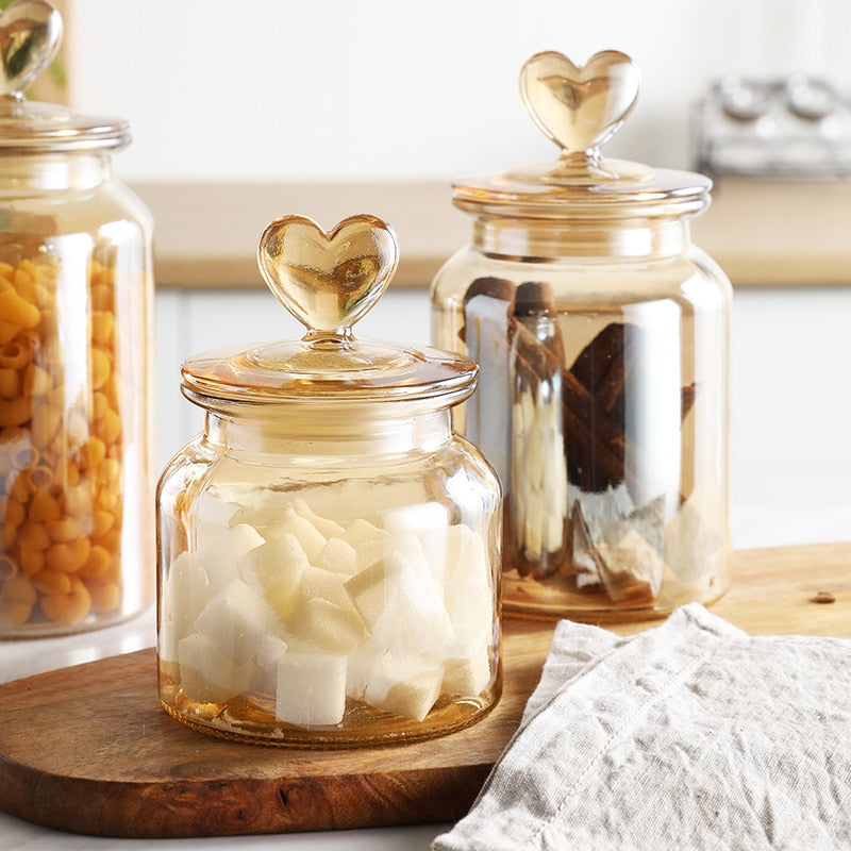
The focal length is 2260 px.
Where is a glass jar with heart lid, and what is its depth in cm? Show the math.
Position in the image: (593, 362)
Edge pixels: (559, 55), (622, 617)
Apparent span = sqrt((622 - 559)**2 + (617 - 55)**2) = 566 px
Actual span ~ 18.9 cm
Depth = focal length * actual span / apparent span = 2260 * 18.9 / 566 = 75.5 cm
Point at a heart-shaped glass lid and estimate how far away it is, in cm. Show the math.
Position in the image: (328, 323)
Edge pixels: (185, 362), (468, 360)
Apparent span = sqrt((468 - 185)**2 + (362 - 360)**2) = 283 px
Actual span ~ 8.1 cm
Depth = focal length * actual span / apparent span = 2260 * 8.1 / 283 = 64.7 cm
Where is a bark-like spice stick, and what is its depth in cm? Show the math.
Position in the image: (538, 436)
Edge pixels: (534, 283), (540, 577)
Apparent span = sqrt((540 - 534)**2 + (577 - 283)**2) = 294 px
Actual span ~ 9.8 cm
Depth = focal length * actual span / apparent span = 2260 * 9.8 / 294 = 75.3 cm
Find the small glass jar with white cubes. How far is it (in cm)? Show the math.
Position in the image: (328, 522)
Edge pixels: (328, 233), (328, 744)
Apparent span = 744 - 233 = 511 px
Actual span ~ 14.5 cm
Depth = focal length * actual span / apparent span = 2260 * 14.5 / 511 = 64.1 cm
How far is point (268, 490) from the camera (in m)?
0.643
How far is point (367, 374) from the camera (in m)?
0.635
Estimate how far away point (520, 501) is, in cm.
76.0
